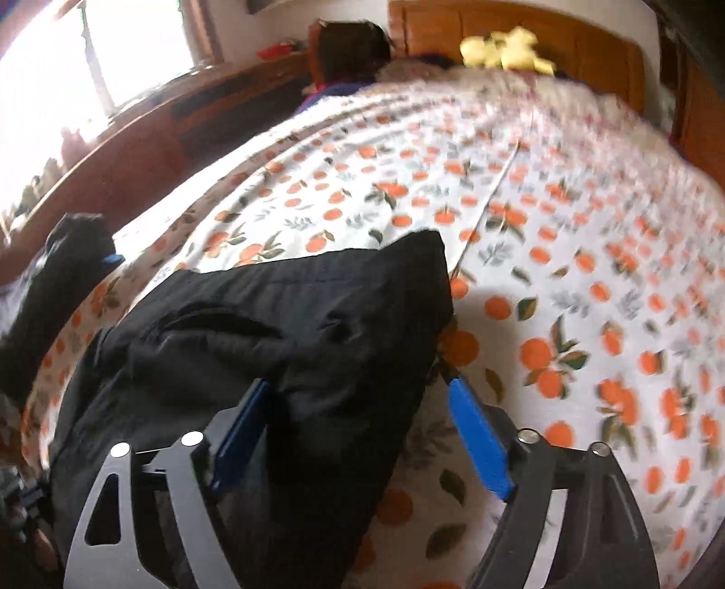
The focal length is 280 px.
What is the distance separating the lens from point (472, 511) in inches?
4.44

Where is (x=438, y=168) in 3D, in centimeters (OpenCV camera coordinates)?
(10.1, -18.7, 33.0)

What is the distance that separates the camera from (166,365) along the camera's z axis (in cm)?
12.3

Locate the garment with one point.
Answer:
(294,317)

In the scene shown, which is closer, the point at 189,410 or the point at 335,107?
the point at 189,410

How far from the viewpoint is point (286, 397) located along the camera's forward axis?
115 mm

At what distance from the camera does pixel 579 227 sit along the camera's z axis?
0.226 m

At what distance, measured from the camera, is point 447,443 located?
0.141 m

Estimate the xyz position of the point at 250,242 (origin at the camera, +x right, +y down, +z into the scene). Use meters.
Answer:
(-0.125, -0.073, 0.287)

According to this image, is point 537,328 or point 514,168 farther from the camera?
point 514,168

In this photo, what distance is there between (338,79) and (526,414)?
1291 millimetres

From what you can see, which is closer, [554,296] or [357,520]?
[357,520]

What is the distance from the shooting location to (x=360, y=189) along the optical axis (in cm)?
31.8

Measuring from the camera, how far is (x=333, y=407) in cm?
10.9

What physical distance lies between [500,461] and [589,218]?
0.317 meters

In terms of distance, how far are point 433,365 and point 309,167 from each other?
34.2cm

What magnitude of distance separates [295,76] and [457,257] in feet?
5.385

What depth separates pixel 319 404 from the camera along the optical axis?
0.363 feet
